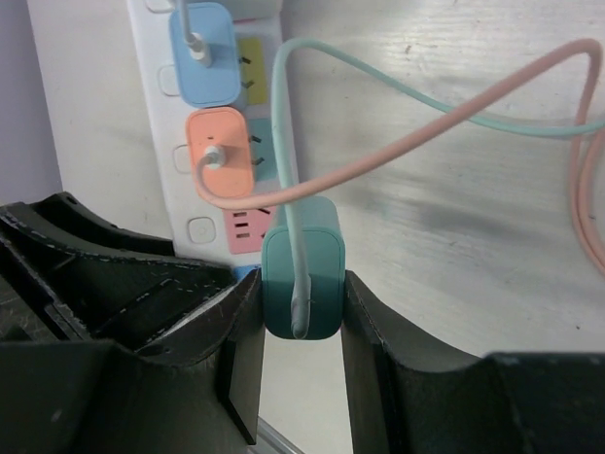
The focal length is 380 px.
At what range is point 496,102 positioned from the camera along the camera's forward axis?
6.34 inches

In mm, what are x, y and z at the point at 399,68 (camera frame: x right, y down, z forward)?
(47, -77, 186)

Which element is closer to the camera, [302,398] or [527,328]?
[527,328]

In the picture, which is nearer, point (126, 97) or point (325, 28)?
point (325, 28)

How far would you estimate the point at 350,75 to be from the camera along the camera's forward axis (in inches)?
8.07

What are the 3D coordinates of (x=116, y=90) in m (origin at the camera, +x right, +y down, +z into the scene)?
(-0.187, -0.137, 0.386)

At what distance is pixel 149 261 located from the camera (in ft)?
0.69

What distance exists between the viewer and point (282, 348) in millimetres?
303

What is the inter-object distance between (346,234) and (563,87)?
129 millimetres

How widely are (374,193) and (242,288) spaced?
0.12 m

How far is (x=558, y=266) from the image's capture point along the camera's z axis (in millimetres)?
160

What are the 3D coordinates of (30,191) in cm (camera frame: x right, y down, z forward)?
(-40.9, -5.4, 57.6)

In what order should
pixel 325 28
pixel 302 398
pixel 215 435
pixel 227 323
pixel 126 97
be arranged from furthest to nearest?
pixel 126 97
pixel 302 398
pixel 325 28
pixel 227 323
pixel 215 435

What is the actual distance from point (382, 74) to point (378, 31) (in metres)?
0.02

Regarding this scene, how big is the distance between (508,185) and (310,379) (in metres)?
0.20

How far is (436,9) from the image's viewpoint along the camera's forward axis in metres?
0.17

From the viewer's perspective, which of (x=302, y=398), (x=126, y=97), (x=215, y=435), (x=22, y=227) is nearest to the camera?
(x=215, y=435)

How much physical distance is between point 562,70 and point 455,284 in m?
0.10

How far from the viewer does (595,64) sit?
13.7cm

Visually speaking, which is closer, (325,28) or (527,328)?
(527,328)

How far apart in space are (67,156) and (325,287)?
533 millimetres

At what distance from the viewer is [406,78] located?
185 millimetres

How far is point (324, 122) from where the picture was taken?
0.22 meters
